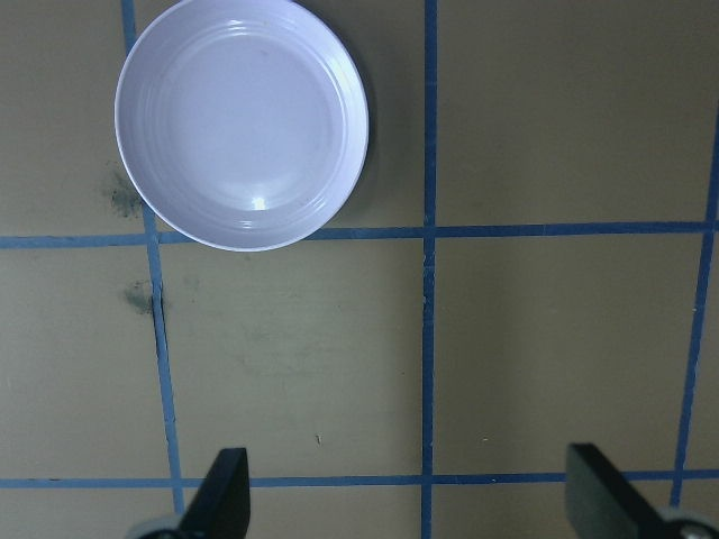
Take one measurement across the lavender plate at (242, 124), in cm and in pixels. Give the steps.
Actual size ≈ 19.7 cm
Edge pixels: (115, 125), (369, 125)
Apparent size = 369 - 115 = 254 px
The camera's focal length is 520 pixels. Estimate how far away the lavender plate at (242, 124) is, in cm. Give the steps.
Distance = focal length × actual size / apparent size = 520 × 19.7 / 254 = 40.3 cm
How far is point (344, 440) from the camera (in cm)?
48.5
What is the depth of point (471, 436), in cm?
48.3
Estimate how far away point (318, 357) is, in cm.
46.9
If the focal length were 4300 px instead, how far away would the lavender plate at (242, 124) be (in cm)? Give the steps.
Distance = focal length × actual size / apparent size = 4300 × 19.7 / 254 = 333.5 cm
